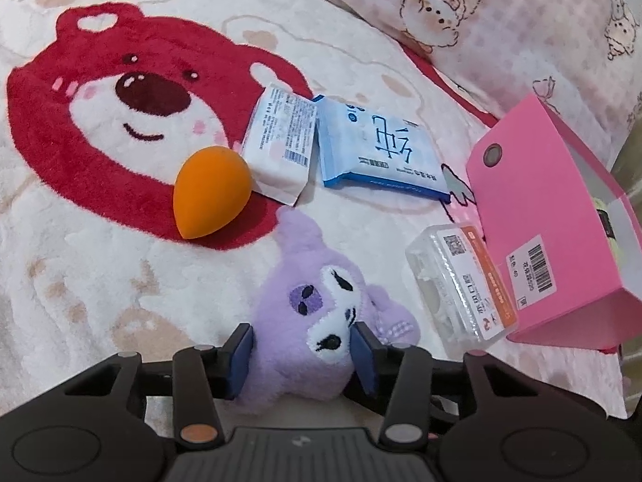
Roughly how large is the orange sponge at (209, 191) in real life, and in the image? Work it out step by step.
Actual size ≈ 3.9 cm
Endpoints: (191, 155), (226, 224)
Size in pixels = √((226 - 191)² + (224 - 155)²) = 77 px
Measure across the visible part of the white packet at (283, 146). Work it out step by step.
Actual size ≈ 4.3 cm
Endpoints: (245, 135), (310, 154)
Size in pixels = √((310 - 245)² + (154 - 135)²) = 68 px
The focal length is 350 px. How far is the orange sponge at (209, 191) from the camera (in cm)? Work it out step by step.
Depth = focal length · actual size / size in pixels = 350 · 3.9 / 77 = 17.7 cm
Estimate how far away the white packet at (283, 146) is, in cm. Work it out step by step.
Depth = focal length · actual size / size in pixels = 350 · 4.3 / 68 = 22.1 cm
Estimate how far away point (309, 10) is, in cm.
33.9
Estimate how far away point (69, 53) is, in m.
0.188
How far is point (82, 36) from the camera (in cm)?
20.0
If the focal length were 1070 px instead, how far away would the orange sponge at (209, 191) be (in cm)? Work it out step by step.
Depth = focal length · actual size / size in pixels = 1070 · 3.9 / 77 = 54.2 cm
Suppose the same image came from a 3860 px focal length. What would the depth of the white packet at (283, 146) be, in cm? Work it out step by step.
Depth = focal length · actual size / size in pixels = 3860 · 4.3 / 68 = 244.1 cm
